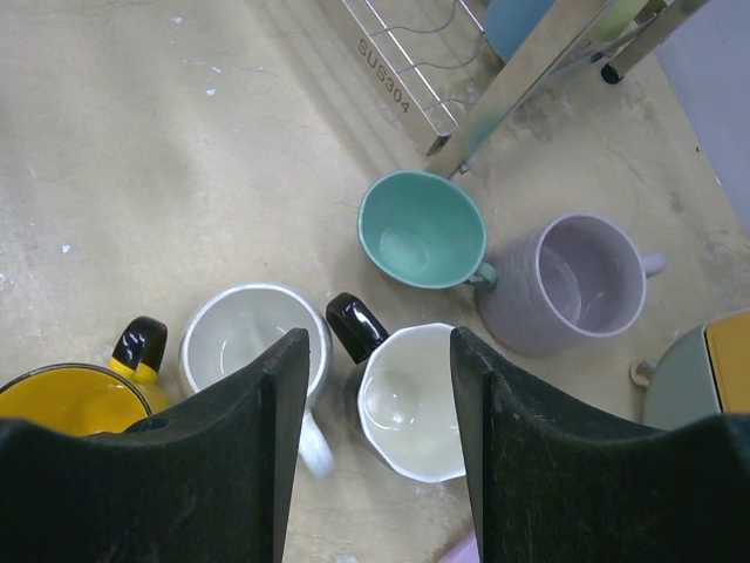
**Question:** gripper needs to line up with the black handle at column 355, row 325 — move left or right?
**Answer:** left

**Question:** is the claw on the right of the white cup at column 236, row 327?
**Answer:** yes

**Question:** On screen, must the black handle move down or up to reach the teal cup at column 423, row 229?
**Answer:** up

